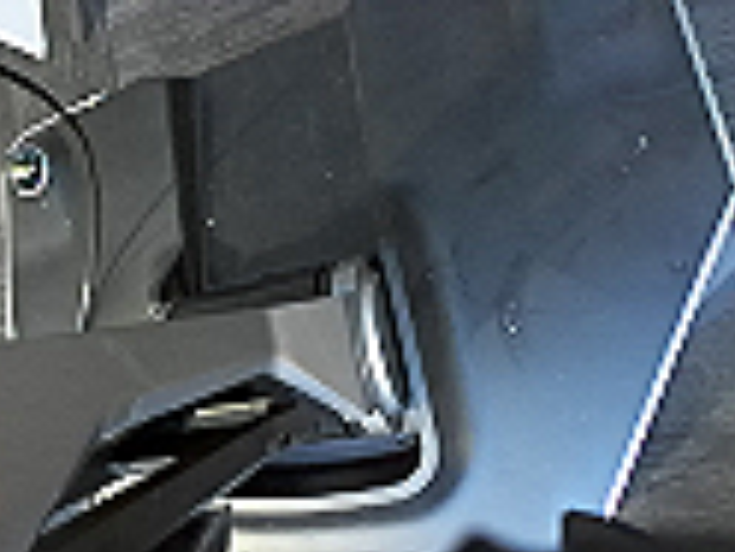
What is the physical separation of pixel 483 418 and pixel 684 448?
0.316 m

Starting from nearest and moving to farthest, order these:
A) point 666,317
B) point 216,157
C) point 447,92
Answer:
1. point 666,317
2. point 447,92
3. point 216,157

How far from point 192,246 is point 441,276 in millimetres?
238

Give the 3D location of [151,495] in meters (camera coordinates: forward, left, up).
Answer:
(0.164, 0.072, -0.073)

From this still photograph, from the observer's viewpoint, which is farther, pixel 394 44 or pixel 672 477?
pixel 672 477

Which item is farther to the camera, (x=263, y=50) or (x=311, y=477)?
(x=263, y=50)

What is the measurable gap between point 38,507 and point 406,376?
280mm

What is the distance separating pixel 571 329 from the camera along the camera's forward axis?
380 millimetres

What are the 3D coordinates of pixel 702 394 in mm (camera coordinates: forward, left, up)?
(560, -337, -121)

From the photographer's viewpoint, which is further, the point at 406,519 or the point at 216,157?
the point at 216,157

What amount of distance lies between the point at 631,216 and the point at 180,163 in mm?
388

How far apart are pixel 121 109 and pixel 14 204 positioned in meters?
0.164

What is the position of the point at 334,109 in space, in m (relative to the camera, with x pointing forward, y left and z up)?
(0.487, 0.032, 0.155)

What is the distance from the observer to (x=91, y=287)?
49.4 cm

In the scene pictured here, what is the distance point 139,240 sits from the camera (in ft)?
1.592

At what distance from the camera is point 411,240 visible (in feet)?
1.366

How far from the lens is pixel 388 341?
1.165 ft

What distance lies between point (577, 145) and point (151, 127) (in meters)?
0.386

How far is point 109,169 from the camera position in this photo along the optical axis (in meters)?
0.507

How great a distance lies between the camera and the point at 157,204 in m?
0.485

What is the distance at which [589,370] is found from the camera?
0.374m

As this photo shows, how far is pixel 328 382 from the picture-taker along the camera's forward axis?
28.7 centimetres

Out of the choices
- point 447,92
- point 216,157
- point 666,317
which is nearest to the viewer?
point 666,317
